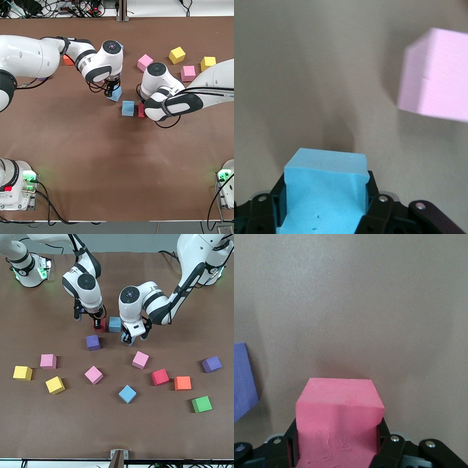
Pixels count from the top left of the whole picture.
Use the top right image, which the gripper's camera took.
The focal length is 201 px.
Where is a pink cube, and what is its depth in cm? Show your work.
Position in the image: (454, 78)
Edge pixels: (449, 119), (462, 33)
Apparent size = sqrt((462 - 449)**2 + (119 - 33)**2) = 87 px
Physical size ~ 5.9 cm
Depth = focal length * physical size / apparent size = 201 * 5.9 / 87 = 13.6 cm
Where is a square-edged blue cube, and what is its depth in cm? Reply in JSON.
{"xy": [325, 193], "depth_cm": 13.3}
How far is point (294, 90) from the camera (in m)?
0.202
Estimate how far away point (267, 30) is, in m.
0.197
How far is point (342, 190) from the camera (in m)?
0.133
